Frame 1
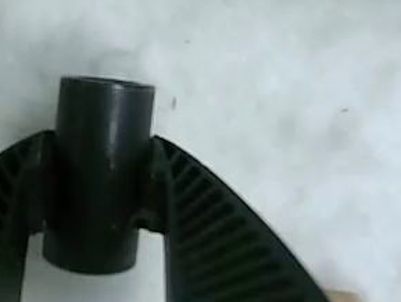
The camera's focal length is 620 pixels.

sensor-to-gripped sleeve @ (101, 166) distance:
0.118m
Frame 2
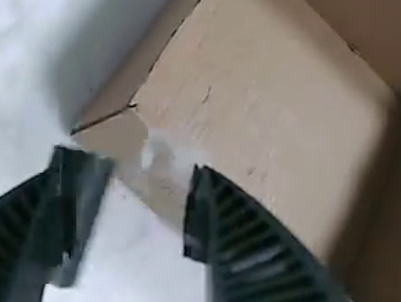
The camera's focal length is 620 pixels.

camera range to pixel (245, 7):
0.306m
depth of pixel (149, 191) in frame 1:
0.119m
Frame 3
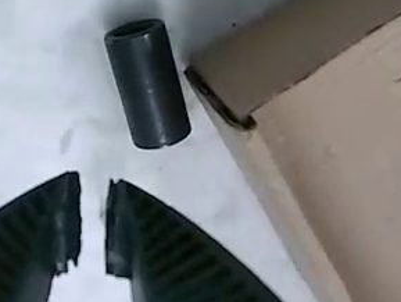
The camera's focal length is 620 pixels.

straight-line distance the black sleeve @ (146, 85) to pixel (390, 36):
0.079m
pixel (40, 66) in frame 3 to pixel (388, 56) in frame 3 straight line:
0.106m
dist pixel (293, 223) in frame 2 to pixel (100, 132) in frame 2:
0.112m
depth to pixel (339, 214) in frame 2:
0.317m
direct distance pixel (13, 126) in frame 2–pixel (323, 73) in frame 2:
0.167m
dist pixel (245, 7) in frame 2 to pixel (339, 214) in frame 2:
0.109m
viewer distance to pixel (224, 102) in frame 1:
0.129m
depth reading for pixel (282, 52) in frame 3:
0.162m
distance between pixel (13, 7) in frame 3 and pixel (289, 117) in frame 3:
0.090m
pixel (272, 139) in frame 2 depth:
0.302m
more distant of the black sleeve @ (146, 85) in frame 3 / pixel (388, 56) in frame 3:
pixel (388, 56) in frame 3
